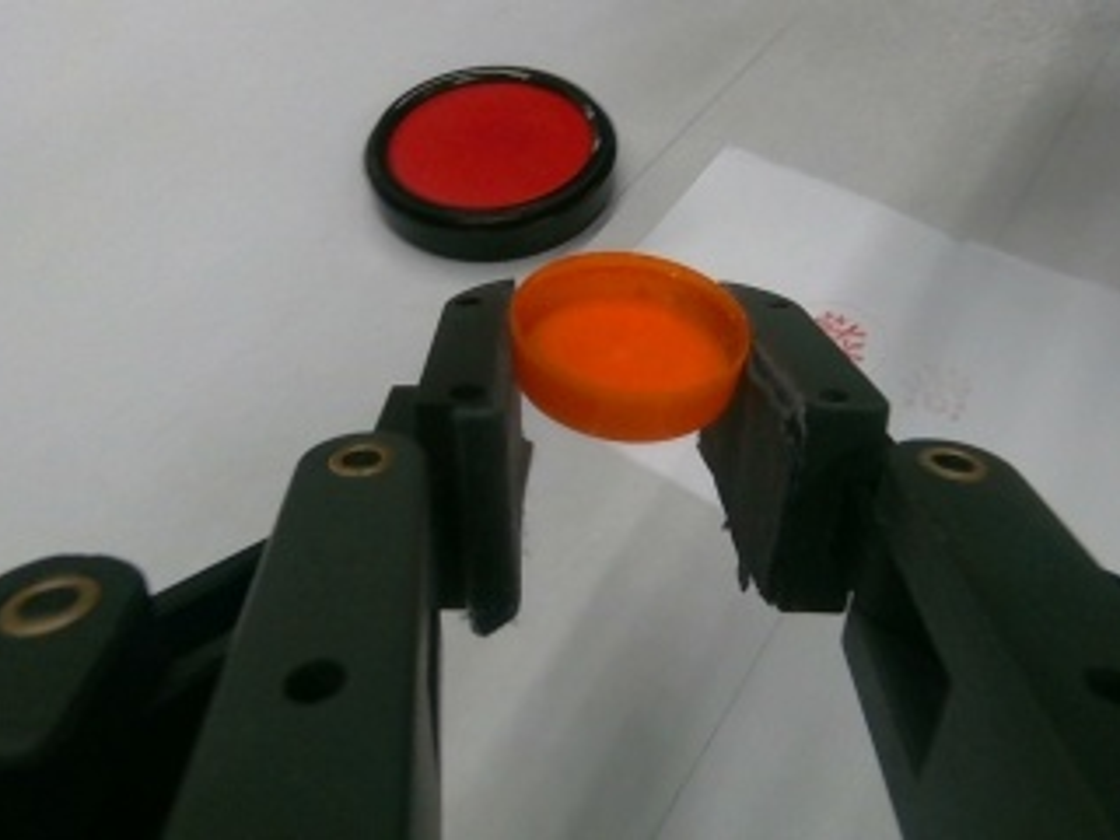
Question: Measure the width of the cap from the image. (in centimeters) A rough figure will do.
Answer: About 2 centimeters.

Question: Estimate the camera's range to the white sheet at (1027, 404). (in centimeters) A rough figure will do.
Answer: About 17 centimeters.

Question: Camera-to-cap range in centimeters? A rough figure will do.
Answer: About 7 centimeters.

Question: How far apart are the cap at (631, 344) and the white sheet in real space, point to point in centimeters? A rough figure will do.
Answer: About 14 centimeters.

